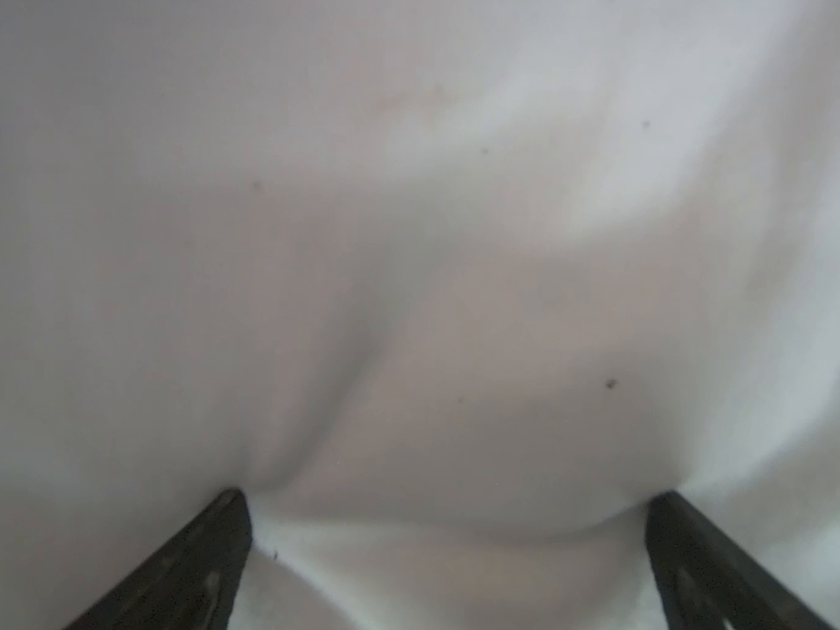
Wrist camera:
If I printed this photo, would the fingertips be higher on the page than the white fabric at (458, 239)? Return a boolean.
False
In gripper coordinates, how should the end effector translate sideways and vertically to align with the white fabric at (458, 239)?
0.1 in right and 2.2 in up
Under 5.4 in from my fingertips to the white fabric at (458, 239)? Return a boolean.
True
